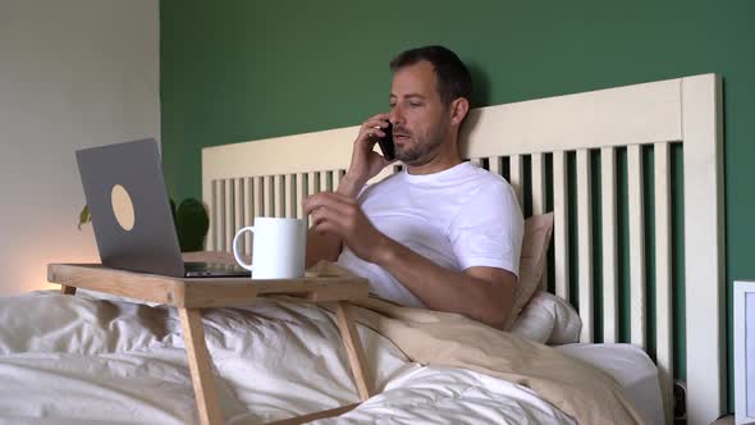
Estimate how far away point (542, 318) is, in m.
1.507
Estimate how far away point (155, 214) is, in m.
1.056
